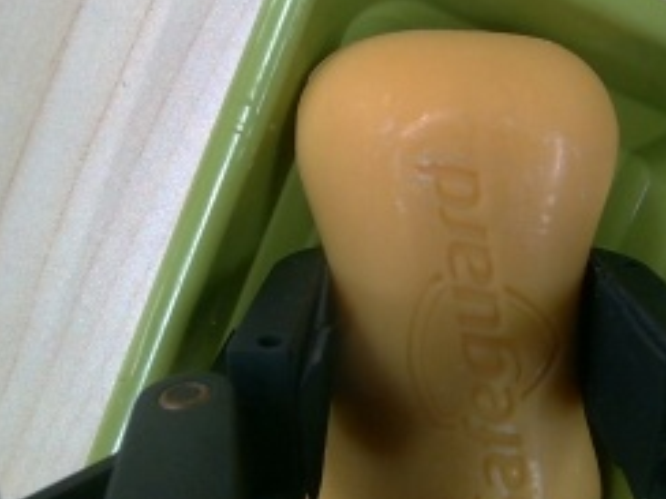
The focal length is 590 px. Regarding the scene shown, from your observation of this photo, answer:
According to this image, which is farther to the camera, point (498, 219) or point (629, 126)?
point (629, 126)

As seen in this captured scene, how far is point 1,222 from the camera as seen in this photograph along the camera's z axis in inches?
5.00

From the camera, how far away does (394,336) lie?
0.08 meters

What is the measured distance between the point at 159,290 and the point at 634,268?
7.0 centimetres

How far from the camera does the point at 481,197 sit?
0.07m

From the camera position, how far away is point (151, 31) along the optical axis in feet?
0.40

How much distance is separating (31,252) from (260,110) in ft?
0.22

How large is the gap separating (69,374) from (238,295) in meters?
0.06

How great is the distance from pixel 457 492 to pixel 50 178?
0.10 meters

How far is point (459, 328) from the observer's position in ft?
0.25

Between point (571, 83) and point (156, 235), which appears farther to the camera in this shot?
point (156, 235)

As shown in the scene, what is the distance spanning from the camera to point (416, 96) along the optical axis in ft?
0.24

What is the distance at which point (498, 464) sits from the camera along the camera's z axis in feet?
0.25

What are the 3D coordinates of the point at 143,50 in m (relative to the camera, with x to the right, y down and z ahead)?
(-0.037, -0.040, 0.122)

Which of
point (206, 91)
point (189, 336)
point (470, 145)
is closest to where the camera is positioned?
point (470, 145)

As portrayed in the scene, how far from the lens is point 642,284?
0.08 m

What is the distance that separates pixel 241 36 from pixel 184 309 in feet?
0.20

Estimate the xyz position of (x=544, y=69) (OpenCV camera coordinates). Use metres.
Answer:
(0.028, -0.024, 0.075)

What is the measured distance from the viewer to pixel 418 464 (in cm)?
7.8

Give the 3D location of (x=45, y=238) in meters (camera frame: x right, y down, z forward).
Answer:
(-0.058, -0.002, 0.127)

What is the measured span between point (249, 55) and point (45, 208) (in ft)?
0.20

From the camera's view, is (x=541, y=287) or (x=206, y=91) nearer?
(x=541, y=287)

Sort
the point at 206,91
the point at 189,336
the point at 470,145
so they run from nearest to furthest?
the point at 470,145, the point at 189,336, the point at 206,91
